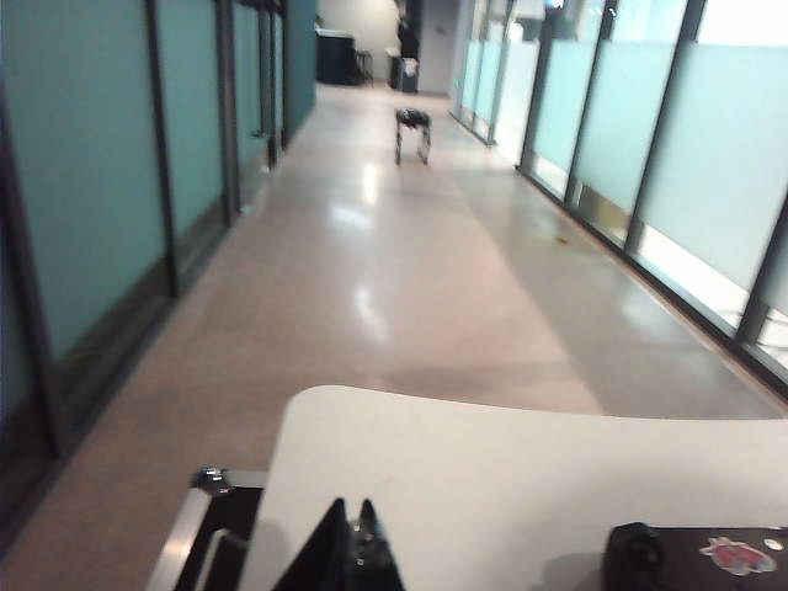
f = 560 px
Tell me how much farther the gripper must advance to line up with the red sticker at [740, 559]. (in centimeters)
About 20 cm.
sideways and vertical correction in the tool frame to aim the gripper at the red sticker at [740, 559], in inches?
You'd move 10 in to the right and 11 in down.
